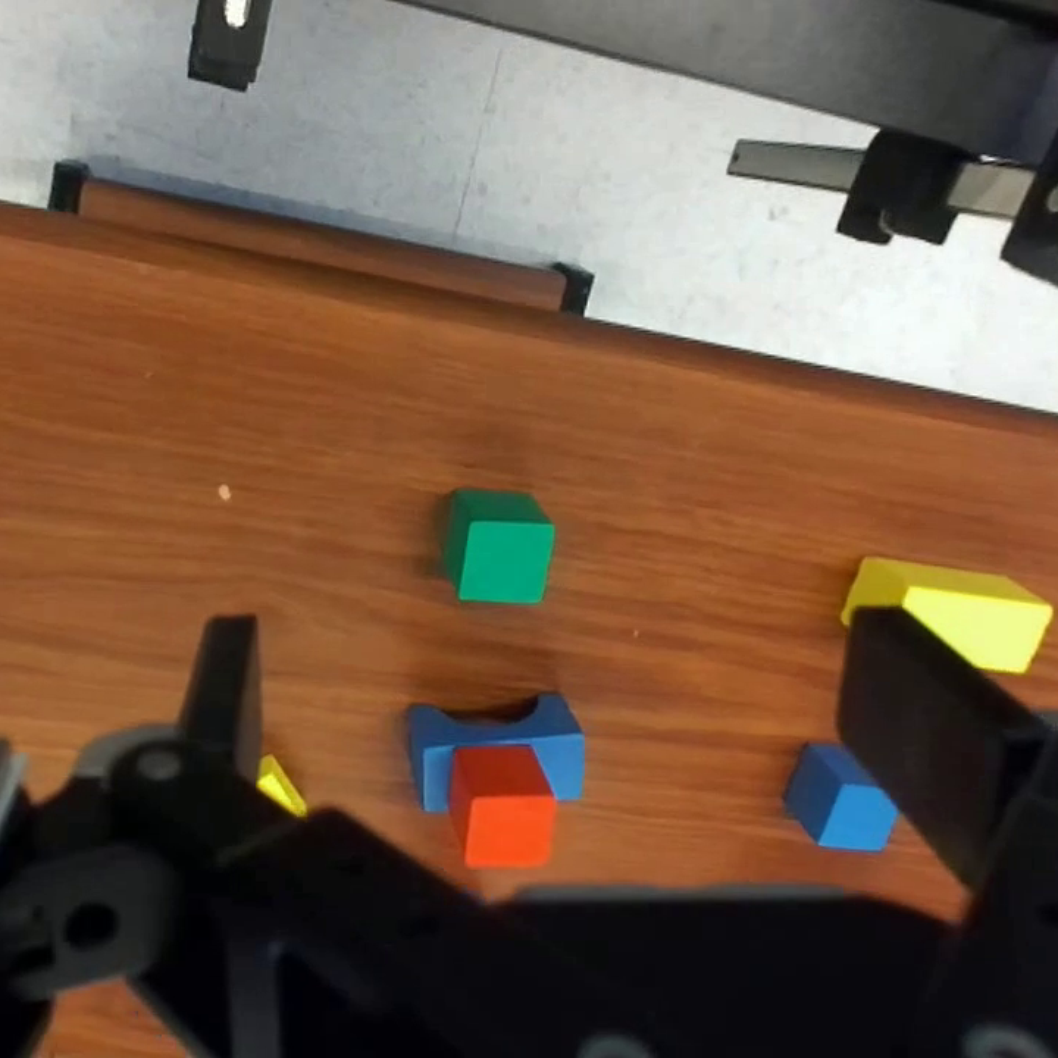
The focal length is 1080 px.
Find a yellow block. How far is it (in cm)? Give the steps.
Location: (991, 619)
Edge pixels: (856, 579), (1041, 638)
Span in the image = sqrt((1041 - 856)**2 + (638 - 579)**2) = 194 px
Actual span ~ 7.3 cm
Distance = focal length * actual span / span in the image = 1080 * 7.3 / 194 = 40.6 cm
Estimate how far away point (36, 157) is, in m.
0.995
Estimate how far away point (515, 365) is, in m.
0.377
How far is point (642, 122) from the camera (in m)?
1.062
